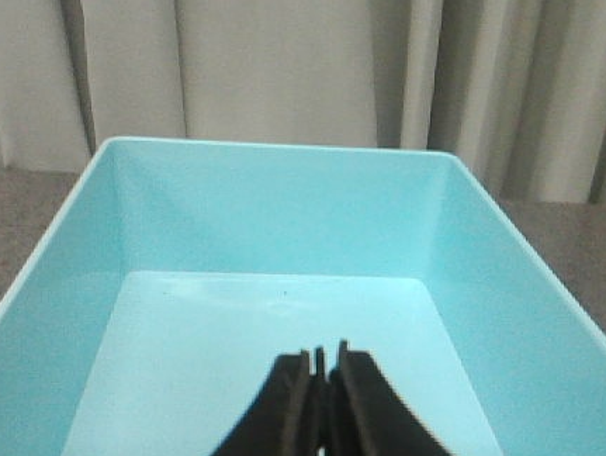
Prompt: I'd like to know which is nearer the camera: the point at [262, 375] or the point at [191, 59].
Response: The point at [262, 375] is closer.

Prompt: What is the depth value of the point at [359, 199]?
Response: Estimated at 48.4cm.

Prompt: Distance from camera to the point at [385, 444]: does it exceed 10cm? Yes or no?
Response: No.

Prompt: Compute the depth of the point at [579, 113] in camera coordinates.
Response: I'd estimate 65.7cm.

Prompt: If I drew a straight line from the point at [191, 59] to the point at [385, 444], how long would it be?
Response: Estimated: 59.4cm.

